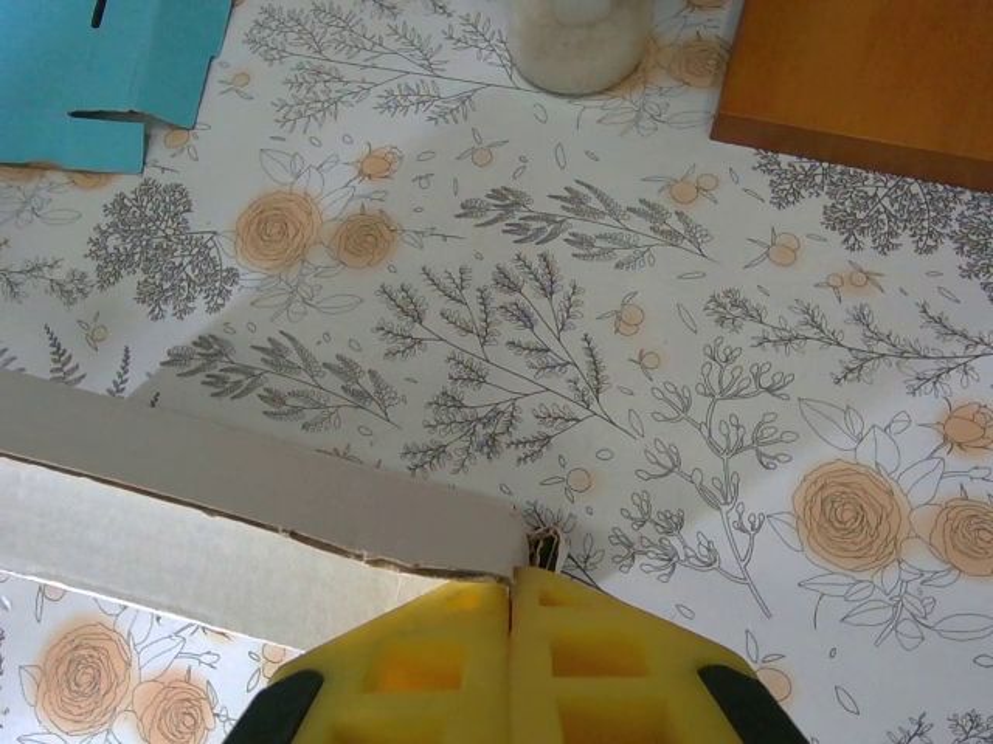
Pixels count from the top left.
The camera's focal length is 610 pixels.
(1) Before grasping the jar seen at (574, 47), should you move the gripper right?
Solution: Yes.
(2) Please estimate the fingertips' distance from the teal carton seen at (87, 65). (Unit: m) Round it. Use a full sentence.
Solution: Distance from the claw tips to the teal carton seen at (87, 65) is estimated at 0.33 metres.
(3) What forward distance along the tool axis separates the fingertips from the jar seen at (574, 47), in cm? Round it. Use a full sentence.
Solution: Moving straight along its axis, the tool tip reaches the level of the jar seen at (574, 47) after 22 centimetres.
